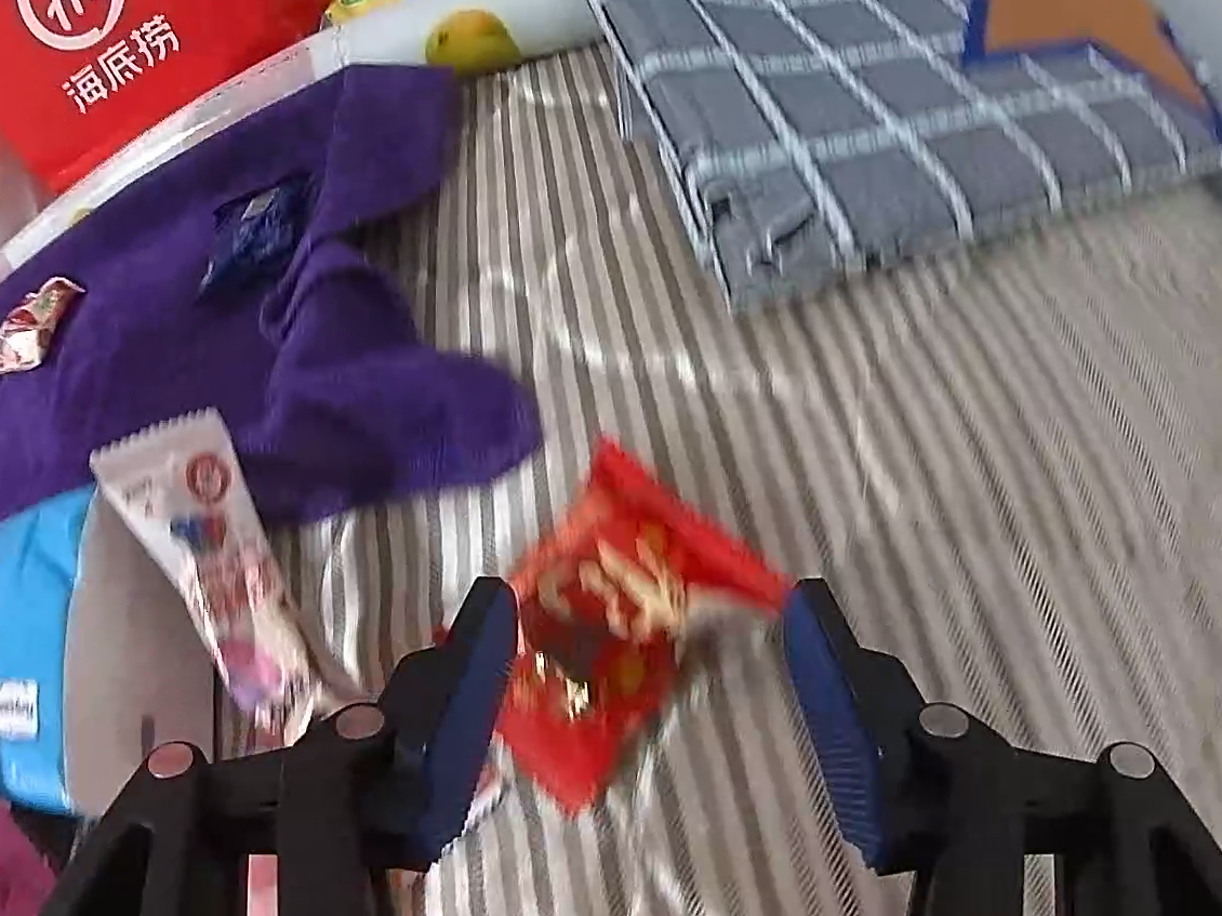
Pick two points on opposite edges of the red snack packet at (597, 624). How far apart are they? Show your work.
Physical size ≈ 3.8 cm
Edges: (524, 558), (670, 690)
Size in the image = √((670 − 524)² + (690 − 558)²) = 197 px
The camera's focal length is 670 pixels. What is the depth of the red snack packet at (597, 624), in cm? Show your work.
Depth = focal length × physical size / size in the image = 670 × 3.8 / 197 = 12.9 cm
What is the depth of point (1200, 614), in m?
0.116
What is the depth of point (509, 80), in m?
0.284
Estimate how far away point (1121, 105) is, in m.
0.176
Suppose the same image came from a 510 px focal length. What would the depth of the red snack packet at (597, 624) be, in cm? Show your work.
Depth = focal length × physical size / size in the image = 510 × 3.8 / 197 = 9.8 cm
